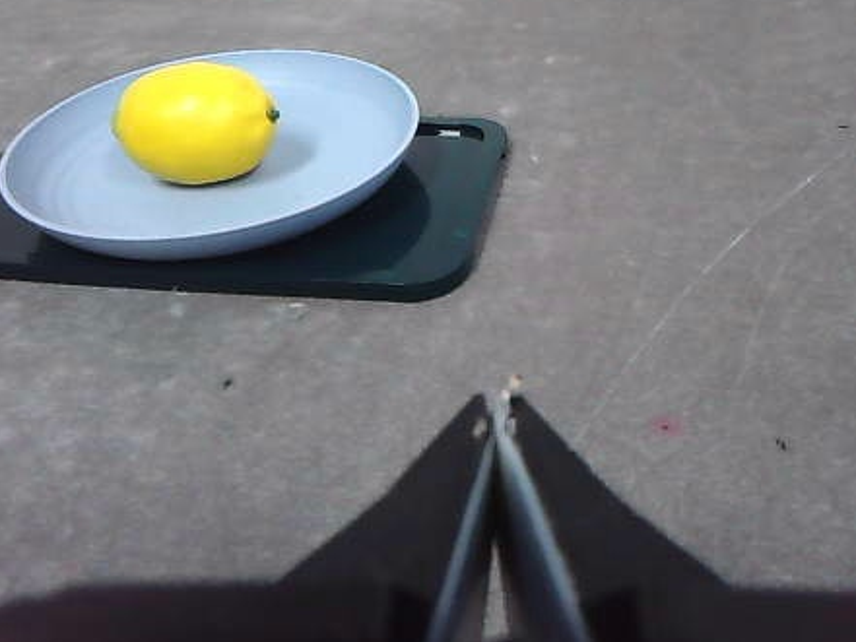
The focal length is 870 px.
Query: What would you say the width of the lemon near [198, 123] is (meters)? Round it.
Result: The real-world width of the lemon near [198, 123] is close to 0.07 m.
Query: Judging from the image, how far is the grey-blue plate near [358, 132] from the black tray near [424, 222] (meters)? Round it.
Result: A string stretched from the grey-blue plate near [358, 132] to the black tray near [424, 222] would measure 0.08 m.
Query: Camera distance of the lemon near [198, 123] (meters)? Round it.
Result: From the viewpoint of this photo, the lemon near [198, 123] is 0.40 m away.
Query: From the camera, how far is the black tray near [424, 222] (meters)? Round it.
Result: In camera coordinates, the black tray near [424, 222] has a depth of 0.40 m.
